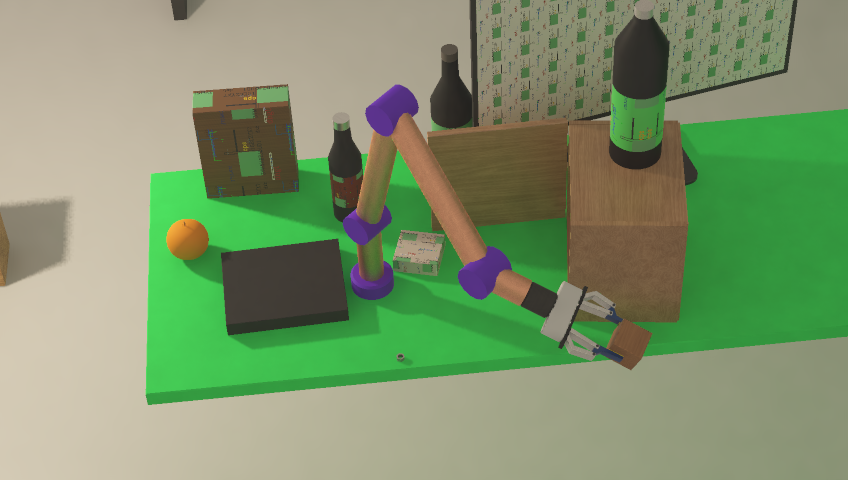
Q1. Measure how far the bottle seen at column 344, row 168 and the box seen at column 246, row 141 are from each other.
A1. 0.20 meters.

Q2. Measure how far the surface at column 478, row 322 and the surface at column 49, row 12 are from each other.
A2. 2.30 meters.

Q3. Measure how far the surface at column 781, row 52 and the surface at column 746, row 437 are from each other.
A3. 0.94 meters.

